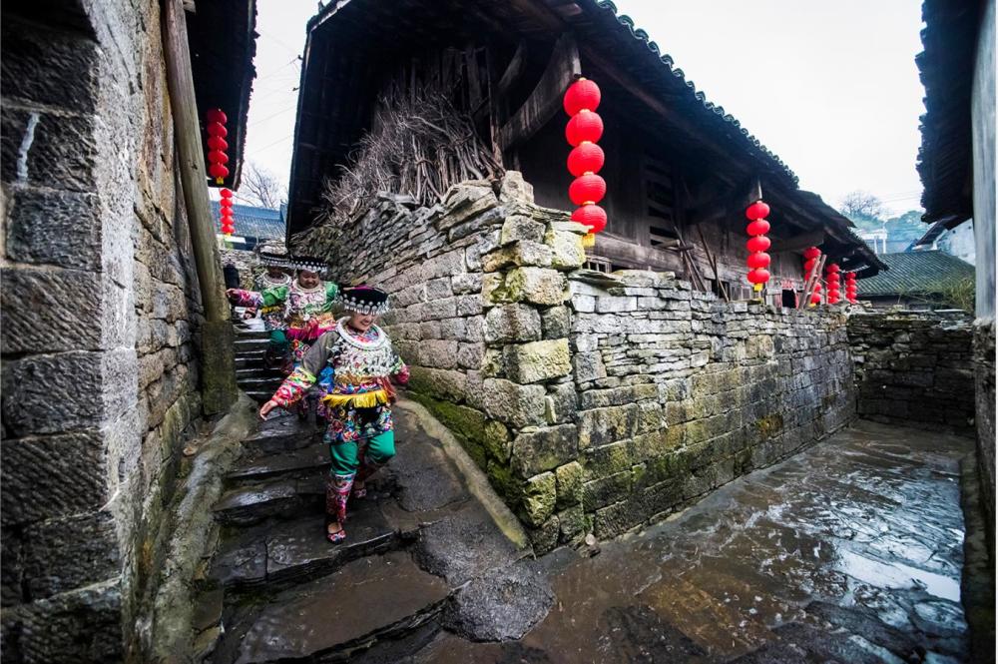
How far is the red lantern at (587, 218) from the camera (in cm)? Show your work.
Edge pixels: (576, 208), (605, 226)
Actual size: about 36.0 cm
Apparent size = sqrt((605 - 576)^2 + (226 - 208)^2) = 34 px
Focal length: about 380 px
Depth = focal length * actual size / apparent size = 380 * 36.0 / 34 = 402.4 cm
